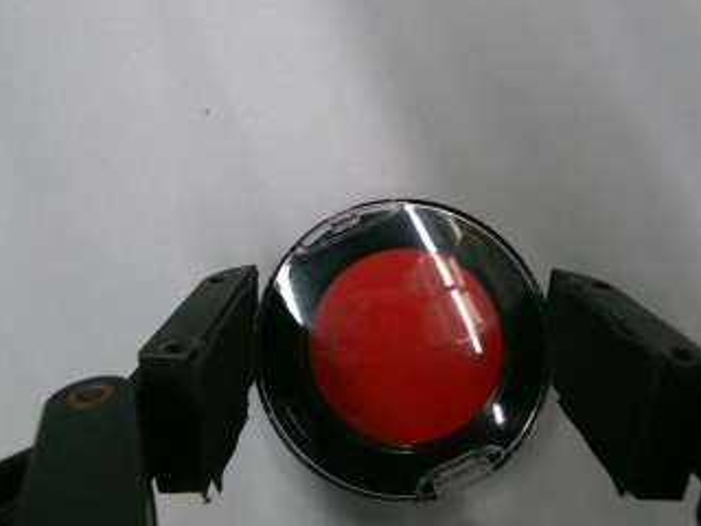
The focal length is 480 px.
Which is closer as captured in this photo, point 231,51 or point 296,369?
point 296,369

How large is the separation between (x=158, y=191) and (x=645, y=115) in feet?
0.406

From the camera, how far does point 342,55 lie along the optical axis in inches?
4.83

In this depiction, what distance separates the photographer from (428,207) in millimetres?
85

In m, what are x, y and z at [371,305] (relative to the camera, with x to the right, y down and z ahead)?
(0.004, 0.007, 0.083)

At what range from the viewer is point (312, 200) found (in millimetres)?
118

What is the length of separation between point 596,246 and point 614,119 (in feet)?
0.108

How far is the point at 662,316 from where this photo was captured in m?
0.112

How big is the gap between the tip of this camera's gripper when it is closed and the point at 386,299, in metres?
0.029

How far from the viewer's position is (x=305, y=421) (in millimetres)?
82

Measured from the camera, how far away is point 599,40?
0.121m

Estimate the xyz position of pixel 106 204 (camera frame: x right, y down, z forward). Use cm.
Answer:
(-6.1, -1.5, 12.0)

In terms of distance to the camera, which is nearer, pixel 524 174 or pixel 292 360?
pixel 292 360

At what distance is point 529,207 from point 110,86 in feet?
0.366

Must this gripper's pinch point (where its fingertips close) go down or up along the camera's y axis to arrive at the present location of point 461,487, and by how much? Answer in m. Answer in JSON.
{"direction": "down", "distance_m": 0.031}

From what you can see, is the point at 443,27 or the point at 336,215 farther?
the point at 443,27

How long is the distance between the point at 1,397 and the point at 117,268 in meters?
0.041

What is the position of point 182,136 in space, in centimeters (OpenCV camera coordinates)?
(-4.3, -3.2, 12.2)

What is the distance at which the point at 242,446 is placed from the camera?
111 millimetres

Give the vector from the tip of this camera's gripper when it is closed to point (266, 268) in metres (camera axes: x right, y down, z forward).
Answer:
(-0.030, -0.005, 0.004)

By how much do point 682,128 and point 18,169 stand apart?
0.553 feet

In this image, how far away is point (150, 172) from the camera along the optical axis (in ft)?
0.396

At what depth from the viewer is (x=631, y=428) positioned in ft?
0.224

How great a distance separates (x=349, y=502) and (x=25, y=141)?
0.120 meters

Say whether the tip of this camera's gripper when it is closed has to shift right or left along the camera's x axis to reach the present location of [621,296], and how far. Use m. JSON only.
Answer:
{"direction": "right", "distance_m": 0.037}
